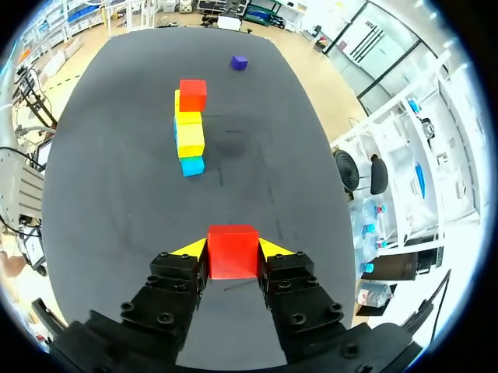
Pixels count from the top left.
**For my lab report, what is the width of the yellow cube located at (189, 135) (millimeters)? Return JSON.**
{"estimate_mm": 30}

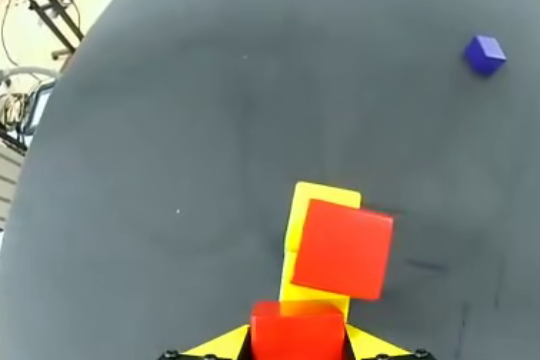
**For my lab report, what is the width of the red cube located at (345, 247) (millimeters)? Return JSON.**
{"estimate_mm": 30}

